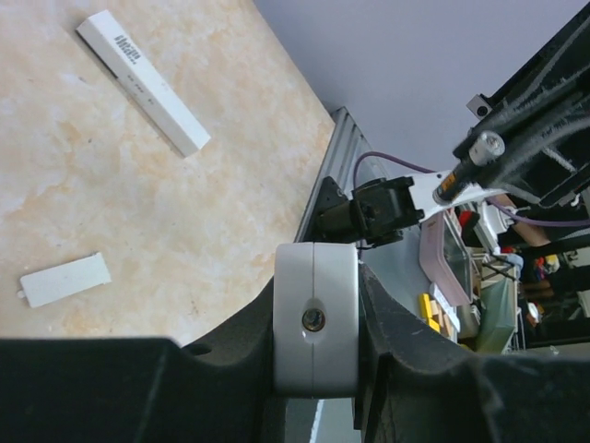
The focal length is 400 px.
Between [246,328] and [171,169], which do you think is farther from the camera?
[171,169]

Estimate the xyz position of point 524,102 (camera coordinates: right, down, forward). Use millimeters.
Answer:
(97, -50, 160)

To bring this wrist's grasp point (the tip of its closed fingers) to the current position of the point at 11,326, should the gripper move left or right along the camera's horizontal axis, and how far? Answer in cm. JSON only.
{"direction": "left", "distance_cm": 20.4}

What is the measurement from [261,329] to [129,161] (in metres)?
0.344

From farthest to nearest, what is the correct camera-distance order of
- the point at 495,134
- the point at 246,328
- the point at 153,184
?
the point at 153,184 > the point at 495,134 > the point at 246,328

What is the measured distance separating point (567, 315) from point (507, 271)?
149.1cm

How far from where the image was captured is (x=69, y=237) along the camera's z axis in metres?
0.329

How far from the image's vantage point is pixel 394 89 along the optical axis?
2.488 ft

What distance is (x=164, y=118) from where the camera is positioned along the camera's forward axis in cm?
41.8

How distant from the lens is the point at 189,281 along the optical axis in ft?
1.333

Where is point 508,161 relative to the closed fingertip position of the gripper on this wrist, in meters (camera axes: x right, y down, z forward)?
(0.076, -0.044, 0.009)

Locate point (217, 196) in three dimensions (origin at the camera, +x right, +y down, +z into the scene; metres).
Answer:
(-0.089, -0.029, 0.469)

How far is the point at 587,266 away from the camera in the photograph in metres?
3.805

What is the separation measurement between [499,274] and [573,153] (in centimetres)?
310.2

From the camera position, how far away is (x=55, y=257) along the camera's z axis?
0.317 meters

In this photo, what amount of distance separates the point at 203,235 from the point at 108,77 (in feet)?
0.592

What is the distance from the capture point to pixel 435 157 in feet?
2.749

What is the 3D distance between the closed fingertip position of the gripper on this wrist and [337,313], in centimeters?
6.0

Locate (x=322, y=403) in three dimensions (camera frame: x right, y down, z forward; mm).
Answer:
(35, 231, 503)

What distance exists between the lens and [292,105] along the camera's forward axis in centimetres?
66.3

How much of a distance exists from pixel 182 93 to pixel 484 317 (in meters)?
2.643

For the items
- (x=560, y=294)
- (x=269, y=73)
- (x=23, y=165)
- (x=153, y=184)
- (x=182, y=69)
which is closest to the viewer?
(x=23, y=165)

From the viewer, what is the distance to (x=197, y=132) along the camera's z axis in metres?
0.438

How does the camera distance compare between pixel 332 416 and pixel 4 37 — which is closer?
pixel 4 37

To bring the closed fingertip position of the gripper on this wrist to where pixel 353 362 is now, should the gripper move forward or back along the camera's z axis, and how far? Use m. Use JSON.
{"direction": "back", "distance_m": 0.063}

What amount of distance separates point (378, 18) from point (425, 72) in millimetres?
129

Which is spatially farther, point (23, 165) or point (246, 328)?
point (23, 165)
